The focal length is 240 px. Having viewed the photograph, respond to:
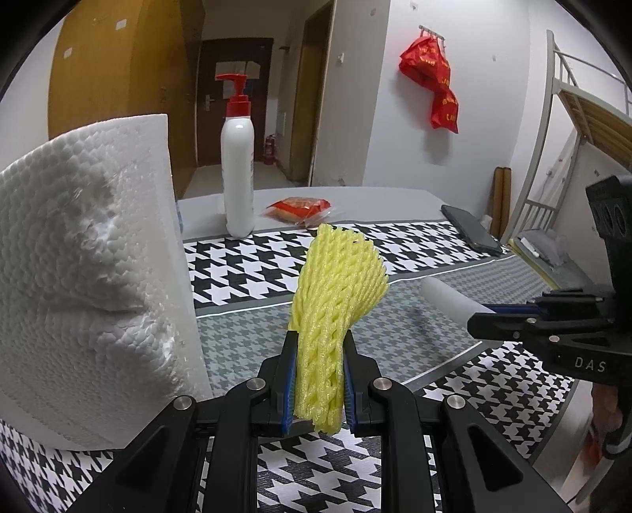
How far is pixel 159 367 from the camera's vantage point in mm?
65

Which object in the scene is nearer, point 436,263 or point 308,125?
point 436,263

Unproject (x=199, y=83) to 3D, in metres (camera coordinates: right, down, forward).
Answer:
(-1.653, -2.671, 2.303)

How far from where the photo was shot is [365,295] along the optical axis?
0.13 m

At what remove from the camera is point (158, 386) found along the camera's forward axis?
2.68 inches

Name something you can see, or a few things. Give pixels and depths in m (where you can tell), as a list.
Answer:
- white pump bottle (237, 174): 0.239 m
- yellow foam net sleeve (335, 293)
- red snack packet (299, 207): 0.323 m
- big white paper towel roll (86, 276)
- houndstooth cloth (245, 272): 0.241 m

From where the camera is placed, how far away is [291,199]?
1.130 ft

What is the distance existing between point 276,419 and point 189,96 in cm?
338.9

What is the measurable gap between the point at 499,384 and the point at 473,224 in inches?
13.60

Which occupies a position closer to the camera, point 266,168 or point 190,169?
point 190,169

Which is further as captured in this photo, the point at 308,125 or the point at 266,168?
the point at 266,168

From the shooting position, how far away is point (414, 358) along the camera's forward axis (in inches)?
7.06

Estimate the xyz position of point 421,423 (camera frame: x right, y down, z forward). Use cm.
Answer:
(3.3, 4.7, 6.2)

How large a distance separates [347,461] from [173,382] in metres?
0.11

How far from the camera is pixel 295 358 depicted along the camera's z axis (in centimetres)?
9.5

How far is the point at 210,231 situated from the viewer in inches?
11.72

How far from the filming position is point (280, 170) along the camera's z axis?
3083mm
